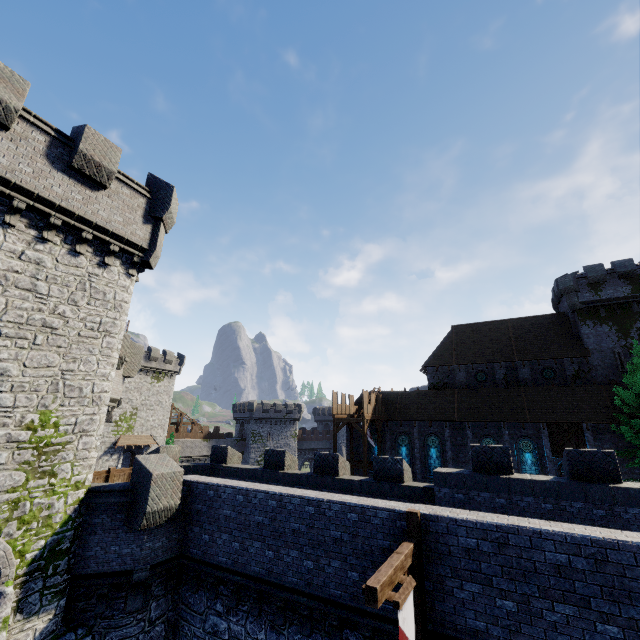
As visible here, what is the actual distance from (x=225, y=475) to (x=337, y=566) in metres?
9.66

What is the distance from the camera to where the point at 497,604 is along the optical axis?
7641 millimetres

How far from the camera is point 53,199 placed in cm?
1099

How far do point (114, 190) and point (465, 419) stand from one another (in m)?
32.3

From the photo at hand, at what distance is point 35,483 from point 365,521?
10226 mm

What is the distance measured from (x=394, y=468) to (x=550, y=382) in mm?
26276

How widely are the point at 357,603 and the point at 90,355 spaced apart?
1191 cm

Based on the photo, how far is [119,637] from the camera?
1079 centimetres

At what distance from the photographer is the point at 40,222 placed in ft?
35.9

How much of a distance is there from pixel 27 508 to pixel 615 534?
623 inches

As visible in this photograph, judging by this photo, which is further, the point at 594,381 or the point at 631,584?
the point at 594,381

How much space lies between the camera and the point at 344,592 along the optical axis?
9.27 m

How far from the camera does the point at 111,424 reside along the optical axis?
41.9m

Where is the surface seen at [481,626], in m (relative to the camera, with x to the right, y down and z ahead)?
(3.87, 7.34, 7.67)

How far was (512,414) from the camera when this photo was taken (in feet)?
96.6

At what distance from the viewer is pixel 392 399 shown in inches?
1423

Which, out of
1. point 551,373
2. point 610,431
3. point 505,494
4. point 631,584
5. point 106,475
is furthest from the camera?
point 551,373

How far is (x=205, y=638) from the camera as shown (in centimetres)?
1149

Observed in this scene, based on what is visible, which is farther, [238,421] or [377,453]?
[238,421]

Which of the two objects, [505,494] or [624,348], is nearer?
[505,494]

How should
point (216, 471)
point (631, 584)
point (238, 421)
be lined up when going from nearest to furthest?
1. point (631, 584)
2. point (216, 471)
3. point (238, 421)

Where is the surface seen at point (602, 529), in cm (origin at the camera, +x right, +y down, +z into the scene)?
(679, 504, 770)

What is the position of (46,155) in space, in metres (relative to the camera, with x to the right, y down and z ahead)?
(-9.41, -5.66, 11.02)
